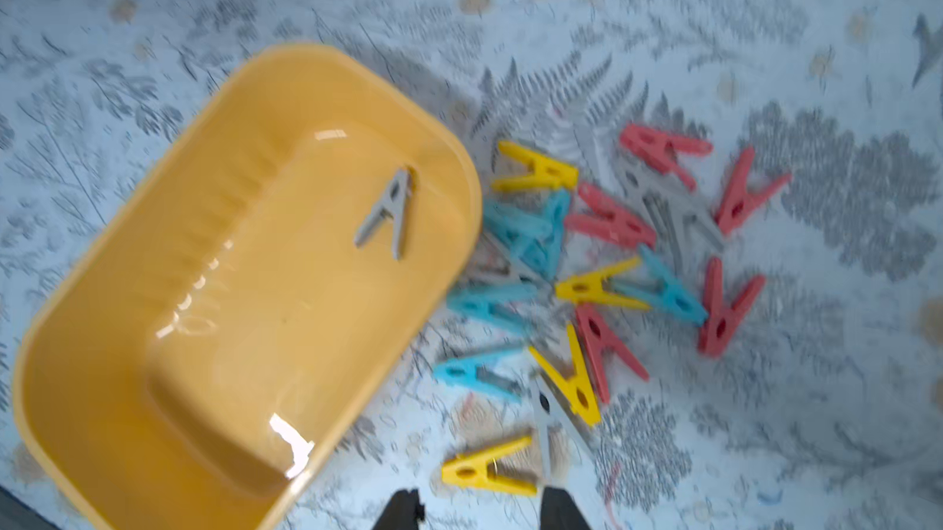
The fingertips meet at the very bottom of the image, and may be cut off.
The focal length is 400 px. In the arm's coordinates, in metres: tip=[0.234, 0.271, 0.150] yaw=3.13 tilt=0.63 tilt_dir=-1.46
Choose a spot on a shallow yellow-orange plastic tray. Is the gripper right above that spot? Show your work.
Shallow yellow-orange plastic tray: pixel (219, 337)
Where the gripper would land: (500, 414)
Offset right in the picture ≈ -0.184 m
Offset up in the picture ≈ 0.042 m
Picture right, in the arm's axes = (cos(yaw), sin(yaw)) = (cos(3.13), sin(3.13)) = (-1.000, 0.012)
Picture up, in the arm's axes = (-sin(yaw), cos(yaw)) = (-0.012, -1.000)
Move = offset right × picture right + offset up × picture up = -0.184 × (-1.000, 0.012) + 0.042 × (-0.012, -1.000) = (0.183, -0.044) m
New position = tip + move = (0.234, 0.271) + (0.183, -0.044) = (0.417, 0.227) m
Length of the move = √(0.183² + (-0.044)²) = 0.188 m
Lined up (within 0.02 m)? 0.188 ≥ 0.02, so no
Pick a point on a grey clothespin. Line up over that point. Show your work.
Grey clothespin: pixel (391, 202)
Where the gripper would land: (500, 414)
Offset right in the picture ≈ -0.070 m
Offset up in the picture ≈ 0.123 m
Picture right, in the arm's axes = (cos(yaw), sin(yaw)) = (cos(3.13), sin(3.13)) = (-1.000, 0.012)
Picture up, in the arm's axes = (-sin(yaw), cos(yaw)) = (-0.012, -1.000)
Move = offset right × picture right + offset up × picture up = -0.070 × (-1.000, 0.012) + 0.123 × (-0.012, -1.000) = (0.069, -0.124) m
New position = tip + move = (0.234, 0.271) + (0.069, -0.124) = (0.303, 0.147) m
Length of the move = √(0.069² + (-0.124)²) = 0.142 m
Already lined up (within 0.02 m)? 0.142 ≥ 0.02, so no
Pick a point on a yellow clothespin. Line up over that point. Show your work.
Yellow clothespin: pixel (552, 175)
Where the gripper would land: (500, 414)
Offset right in the picture ≈ 0.033 m
Offset up in the picture ≈ 0.141 m
Picture right, in the arm's axes = (cos(yaw), sin(yaw)) = (cos(3.13), sin(3.13)) = (-1.000, 0.012)
Picture up, in the arm's axes = (-sin(yaw), cos(yaw)) = (-0.012, -1.000)
Move = offset right × picture right + offset up × picture up = 0.033 × (-1.000, 0.012) + 0.141 × (-0.012, -1.000) = (-0.035, -0.141) m
New position = tip + move = (0.234, 0.271) + (-0.035, -0.141) = (0.199, 0.130) m
Length of the move = √((-0.035)² + (-0.141)²) = 0.145 m
Already lined up (within 0.02 m)? 0.145 ≥ 0.02, so no
